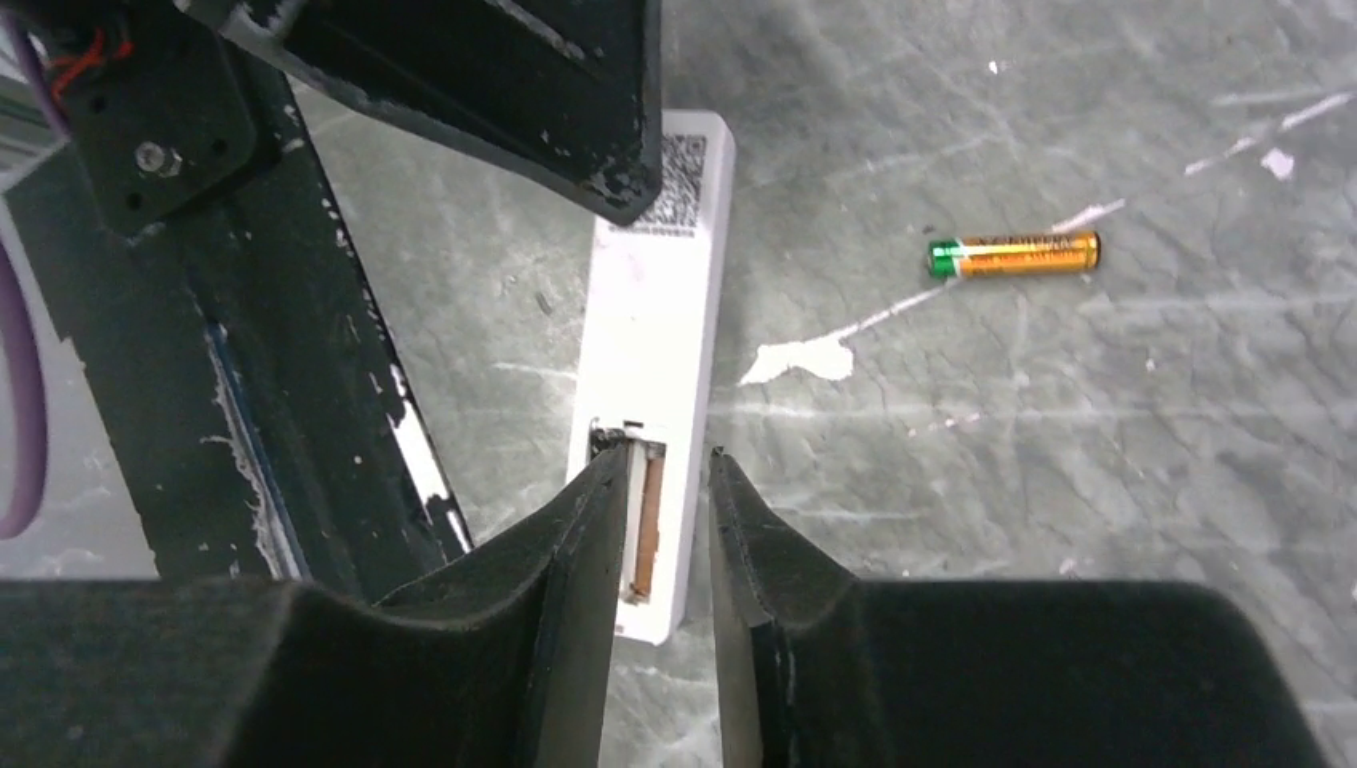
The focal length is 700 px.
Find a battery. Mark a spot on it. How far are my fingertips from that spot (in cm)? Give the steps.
Where the fingertips would meet: at (664, 468), depth ≈ 14.9 cm
Battery: at (1015, 255), depth ≈ 18.4 cm
Ahead = object depth − fingertip depth = 18.4 − 14.9 = 3.5 cm
Right of the fingertips ≈ 9.2 cm
Down from the fingertips ≈ -5.2 cm
Distance = √(ahead² + right² + down²) = √(3.5² + 9.2² + (-5.2)²) = 11.1 cm
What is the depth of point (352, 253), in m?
0.239
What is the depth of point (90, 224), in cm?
25.8
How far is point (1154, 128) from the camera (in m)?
0.185
